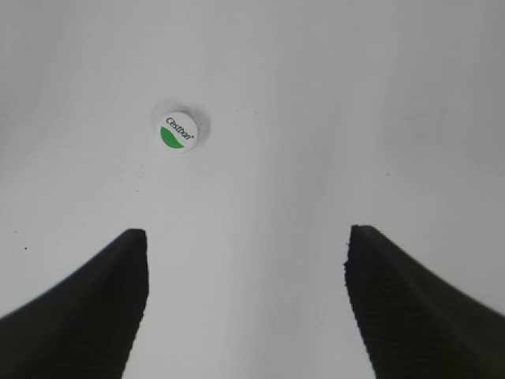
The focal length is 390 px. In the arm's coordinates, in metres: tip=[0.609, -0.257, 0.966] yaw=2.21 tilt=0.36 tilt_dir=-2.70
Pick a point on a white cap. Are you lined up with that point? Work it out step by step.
White cap: pixel (176, 129)
Going straight down, the gripper lands at: (228, 190)
Gap right in the image ≈ -0.039 m
Gap up in the image ≈ 0.046 m
Image right, in the arm's axes = (cos(yaw), sin(yaw)) = (cos(2.21), sin(2.21)) = (-0.597, 0.803)
Image up, in the arm's axes = (-sin(yaw), cos(yaw)) = (-0.803, -0.597)
Move = gap right × image right + gap up × image up = -0.039 × (-0.597, 0.803) + 0.046 × (-0.803, -0.597) = (-0.014, -0.059) m
Goal = tip + move = (0.609, -0.257) + (-0.014, -0.059) = (0.595, -0.316) m
Distance to move = √((-0.014)² + (-0.059)²) = 0.061 m
Lined up (within 0.02 m)? 0.061 ≥ 0.02, so no
